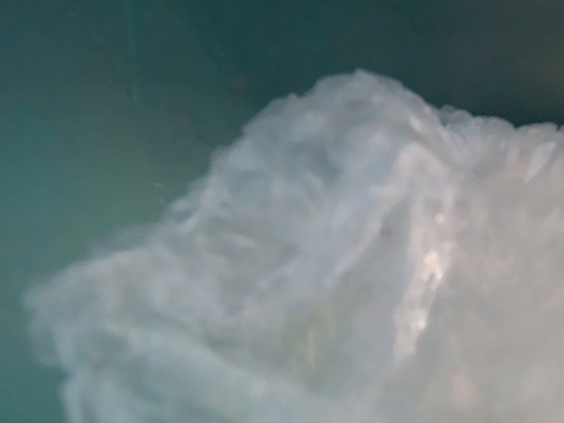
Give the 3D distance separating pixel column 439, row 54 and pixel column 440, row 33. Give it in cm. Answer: Estimated: 0.5cm.
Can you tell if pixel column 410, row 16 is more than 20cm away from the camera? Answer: no
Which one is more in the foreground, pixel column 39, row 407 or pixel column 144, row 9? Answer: pixel column 144, row 9
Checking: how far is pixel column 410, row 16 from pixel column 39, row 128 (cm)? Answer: It's about 8.7cm.
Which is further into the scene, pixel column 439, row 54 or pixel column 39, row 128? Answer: Farther: pixel column 39, row 128
